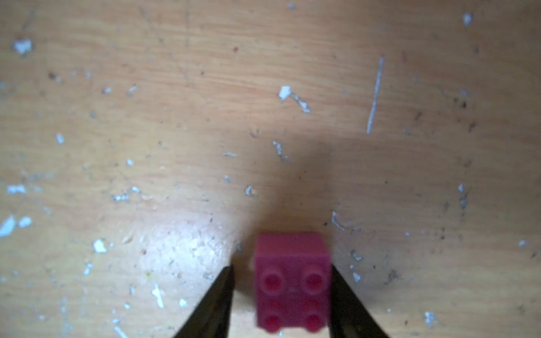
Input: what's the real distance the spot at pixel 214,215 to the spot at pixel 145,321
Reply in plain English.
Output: 66 mm
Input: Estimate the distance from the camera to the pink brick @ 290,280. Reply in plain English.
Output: Roughly 77 mm.
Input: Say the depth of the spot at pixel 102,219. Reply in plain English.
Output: Close to 93 mm.
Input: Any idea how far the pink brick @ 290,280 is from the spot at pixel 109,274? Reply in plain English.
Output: I get 93 mm.
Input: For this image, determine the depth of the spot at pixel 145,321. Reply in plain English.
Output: Looks like 100 mm.
